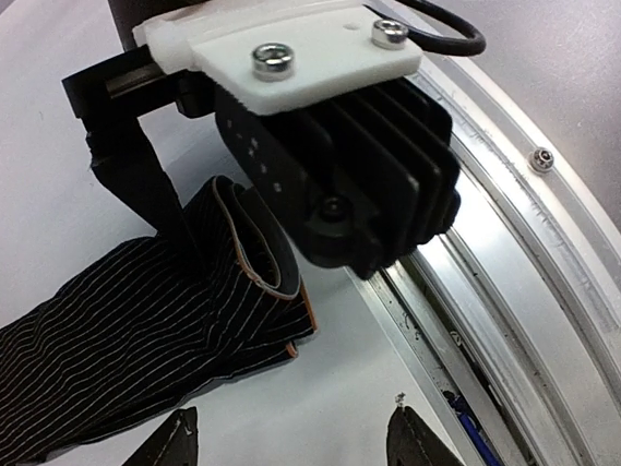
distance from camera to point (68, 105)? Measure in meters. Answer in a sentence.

In camera coordinates, point (68, 105) has a depth of 0.250 m.

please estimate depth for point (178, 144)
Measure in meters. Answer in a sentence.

The distance from the camera to point (178, 144) is 0.210 m.

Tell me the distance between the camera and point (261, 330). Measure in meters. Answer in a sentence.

The camera is separated from point (261, 330) by 0.156 m.

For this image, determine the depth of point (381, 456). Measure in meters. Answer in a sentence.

Judging by eye, point (381, 456) is 0.143 m from the camera.

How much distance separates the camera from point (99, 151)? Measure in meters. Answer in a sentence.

The distance from the camera to point (99, 151) is 0.104 m.

